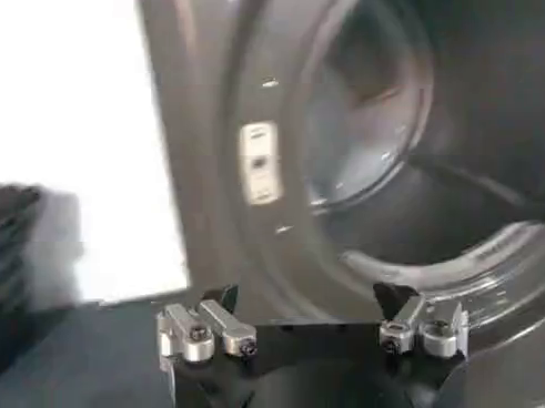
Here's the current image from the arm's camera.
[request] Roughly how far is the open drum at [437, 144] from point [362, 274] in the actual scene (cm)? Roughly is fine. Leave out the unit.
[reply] 61
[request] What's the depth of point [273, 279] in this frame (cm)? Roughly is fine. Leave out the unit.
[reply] 41
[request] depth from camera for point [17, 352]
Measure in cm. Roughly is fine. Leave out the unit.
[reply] 96
